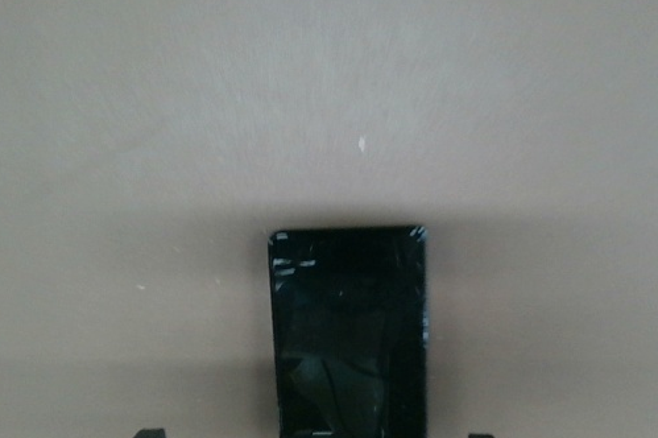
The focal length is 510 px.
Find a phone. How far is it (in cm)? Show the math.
Pixel: (347, 286)
Edges: (277, 385), (425, 383)
Apparent span = √((425 - 277)² + (385 - 383)²) = 148 px
Actual span ≈ 6.6 cm
Depth = focal length · actual span / apparent span = 510 · 6.6 / 148 = 22.7 cm
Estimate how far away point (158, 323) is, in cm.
24.0
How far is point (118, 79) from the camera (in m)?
0.222
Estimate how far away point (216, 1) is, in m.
0.217
